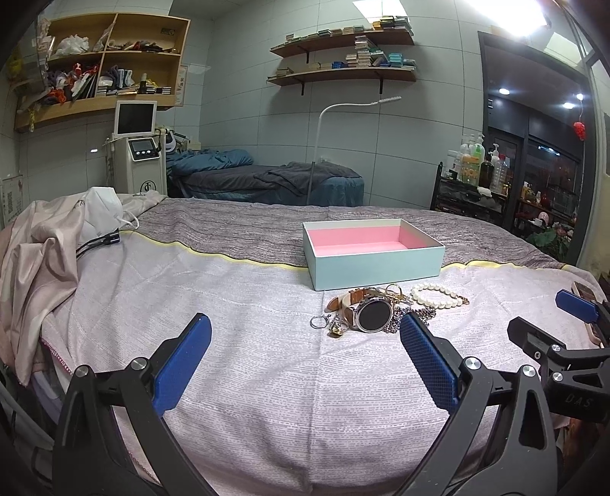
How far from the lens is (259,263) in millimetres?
367

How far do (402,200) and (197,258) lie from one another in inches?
58.12

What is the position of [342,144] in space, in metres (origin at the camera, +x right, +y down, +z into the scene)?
(0.288, -0.764, 1.636)

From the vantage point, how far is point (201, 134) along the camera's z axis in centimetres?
258.9

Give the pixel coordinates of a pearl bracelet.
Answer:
[439,296]

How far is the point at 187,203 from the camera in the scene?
0.688 metres

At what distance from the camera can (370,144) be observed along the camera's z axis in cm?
151.7

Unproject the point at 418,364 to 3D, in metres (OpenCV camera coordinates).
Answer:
(0.050, 0.052, 0.085)

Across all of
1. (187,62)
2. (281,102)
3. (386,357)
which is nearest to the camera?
(386,357)

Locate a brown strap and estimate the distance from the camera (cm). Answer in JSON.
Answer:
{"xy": [373, 313], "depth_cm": 22.1}

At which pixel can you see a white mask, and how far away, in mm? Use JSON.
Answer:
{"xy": [103, 211], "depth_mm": 337}

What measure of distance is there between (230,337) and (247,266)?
0.156 metres

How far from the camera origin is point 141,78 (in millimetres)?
1128

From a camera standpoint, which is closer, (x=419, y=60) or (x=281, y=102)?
(x=419, y=60)

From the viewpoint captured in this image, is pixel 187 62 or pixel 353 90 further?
pixel 187 62

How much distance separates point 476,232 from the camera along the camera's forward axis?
0.517 m

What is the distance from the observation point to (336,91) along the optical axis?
151.4cm

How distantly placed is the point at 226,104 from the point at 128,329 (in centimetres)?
274.1

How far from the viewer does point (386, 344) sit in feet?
0.669

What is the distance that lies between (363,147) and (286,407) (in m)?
1.695
